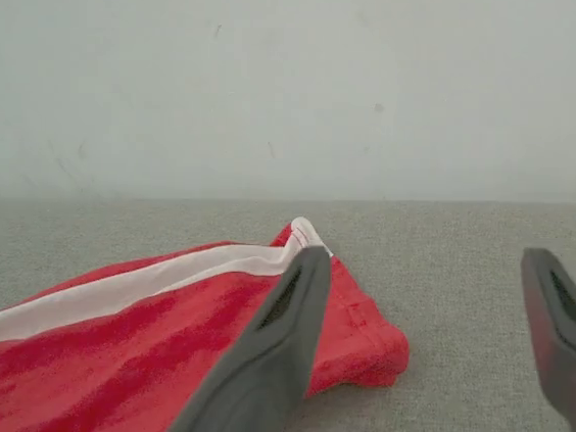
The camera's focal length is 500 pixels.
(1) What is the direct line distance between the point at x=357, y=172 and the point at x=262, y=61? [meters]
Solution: Estimated: 0.146 metres.
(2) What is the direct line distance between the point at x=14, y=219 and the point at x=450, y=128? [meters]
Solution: Estimated: 0.390 metres.
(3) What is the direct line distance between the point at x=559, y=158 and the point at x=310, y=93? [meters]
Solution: Estimated: 0.260 metres.
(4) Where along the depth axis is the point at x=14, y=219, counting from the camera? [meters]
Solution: Somewhere near 0.489 metres.
